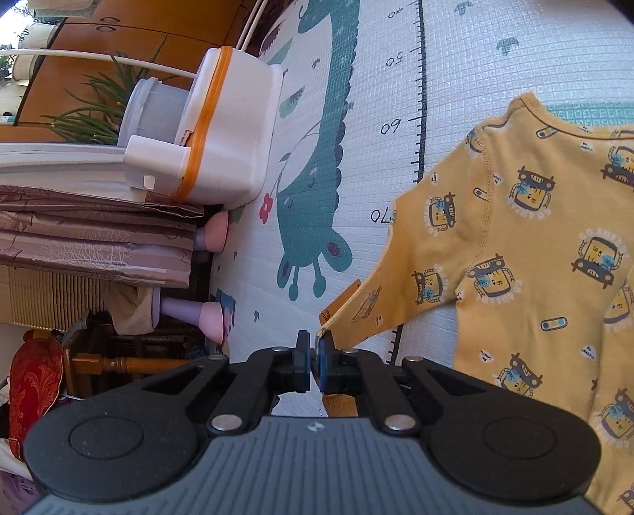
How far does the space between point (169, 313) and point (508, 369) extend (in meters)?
0.740

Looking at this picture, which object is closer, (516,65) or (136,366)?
(516,65)

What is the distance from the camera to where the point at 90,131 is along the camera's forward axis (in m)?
0.781

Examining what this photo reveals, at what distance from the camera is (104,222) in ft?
1.980

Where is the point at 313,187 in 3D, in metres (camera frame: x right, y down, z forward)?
(0.001, -0.115, 0.418)

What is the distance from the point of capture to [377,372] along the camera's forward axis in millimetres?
82

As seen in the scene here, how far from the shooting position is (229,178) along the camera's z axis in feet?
1.838

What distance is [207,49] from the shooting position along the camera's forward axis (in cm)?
102.4

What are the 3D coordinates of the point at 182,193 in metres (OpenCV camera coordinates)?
(-0.283, -0.160, 0.585)

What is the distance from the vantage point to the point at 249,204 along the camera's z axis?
649 millimetres

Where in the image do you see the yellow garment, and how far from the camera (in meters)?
[535, 246], 0.159 meters

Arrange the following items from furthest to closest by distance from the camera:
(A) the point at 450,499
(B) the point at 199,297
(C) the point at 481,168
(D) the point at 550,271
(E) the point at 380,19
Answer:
1. (B) the point at 199,297
2. (E) the point at 380,19
3. (C) the point at 481,168
4. (D) the point at 550,271
5. (A) the point at 450,499

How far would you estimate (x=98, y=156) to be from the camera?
1.911 feet

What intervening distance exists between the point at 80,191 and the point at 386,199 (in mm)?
657

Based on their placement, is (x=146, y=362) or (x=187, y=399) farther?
(x=146, y=362)

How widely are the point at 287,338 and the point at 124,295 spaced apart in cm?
59.1

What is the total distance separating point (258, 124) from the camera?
0.580 metres

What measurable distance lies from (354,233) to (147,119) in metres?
0.766
